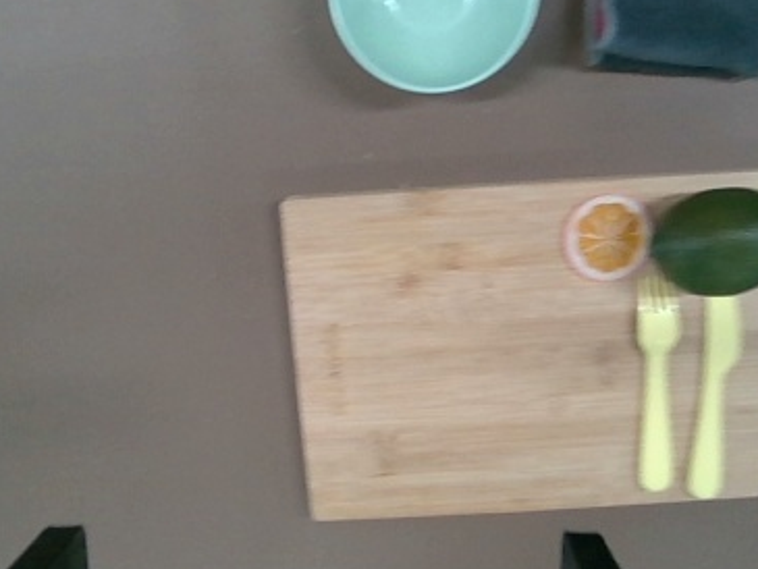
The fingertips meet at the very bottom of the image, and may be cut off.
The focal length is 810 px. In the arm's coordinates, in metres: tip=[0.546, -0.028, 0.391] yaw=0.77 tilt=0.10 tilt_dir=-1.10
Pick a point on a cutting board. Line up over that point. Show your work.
Cutting board: at (470, 374)
Going straight down, the gripper lands at: (379, 229)
Gap right in the picture: about 0.062 m
Gap up in the picture: about -0.103 m
Picture right, in the arm's axes = (cos(yaw), sin(yaw)) = (cos(0.77), sin(0.77)) = (0.718, 0.696)
Picture up, in the arm's axes = (-sin(yaw), cos(yaw)) = (-0.696, 0.718)
Move = gap right * picture right + gap up * picture up = 0.062 * (0.718, 0.696) + (-0.103) * (-0.696, 0.718) = (0.116, -0.031) m
New position = tip + move = (0.546, -0.028) + (0.116, -0.031) = (0.662, -0.059) m
Distance to move = sqrt(0.116^2 + (-0.031)^2) = 0.120 m
Lined up before the move (within 0.02 m)? 0.120 >= 0.02, so no
